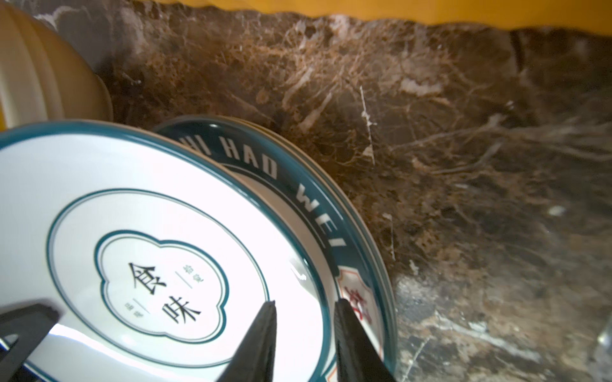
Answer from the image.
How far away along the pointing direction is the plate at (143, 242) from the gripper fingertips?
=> about 0.030 m
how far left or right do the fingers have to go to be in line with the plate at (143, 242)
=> 0.086 m left
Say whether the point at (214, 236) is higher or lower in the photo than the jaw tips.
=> higher
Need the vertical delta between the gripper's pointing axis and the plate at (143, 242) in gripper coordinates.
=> 0.012 m up
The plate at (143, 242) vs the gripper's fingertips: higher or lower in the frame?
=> higher
